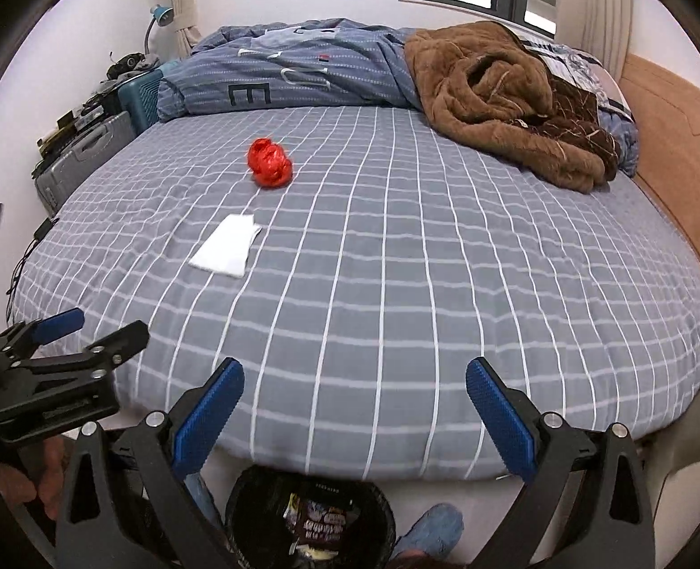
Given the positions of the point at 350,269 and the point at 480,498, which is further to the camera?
the point at 480,498

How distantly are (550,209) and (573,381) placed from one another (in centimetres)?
33.0

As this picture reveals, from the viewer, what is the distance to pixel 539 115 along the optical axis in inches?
21.48

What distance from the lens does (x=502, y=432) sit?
0.239 ft

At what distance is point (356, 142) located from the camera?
0.541 m

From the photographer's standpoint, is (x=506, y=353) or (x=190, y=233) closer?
(x=506, y=353)

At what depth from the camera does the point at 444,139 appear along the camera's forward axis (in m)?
0.591

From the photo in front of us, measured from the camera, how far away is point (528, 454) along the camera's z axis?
0.054 meters

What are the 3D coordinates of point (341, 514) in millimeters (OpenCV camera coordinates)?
(-20, 457, 411)

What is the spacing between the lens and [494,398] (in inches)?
3.24

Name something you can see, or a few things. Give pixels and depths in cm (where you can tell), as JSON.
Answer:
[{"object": "crumpled red wrapper", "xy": [269, 164], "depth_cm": 37.7}, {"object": "black-lined trash bin", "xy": [310, 523]}, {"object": "flat white tissue", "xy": [227, 251], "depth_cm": 31.2}]

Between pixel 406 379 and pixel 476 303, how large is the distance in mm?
117

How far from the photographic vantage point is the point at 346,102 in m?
0.728

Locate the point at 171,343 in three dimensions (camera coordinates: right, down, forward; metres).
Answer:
(-0.181, 0.059, 0.233)

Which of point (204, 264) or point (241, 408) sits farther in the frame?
point (204, 264)

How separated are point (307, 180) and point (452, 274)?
272mm

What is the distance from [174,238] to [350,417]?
0.327 meters

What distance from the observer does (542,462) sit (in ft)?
0.151
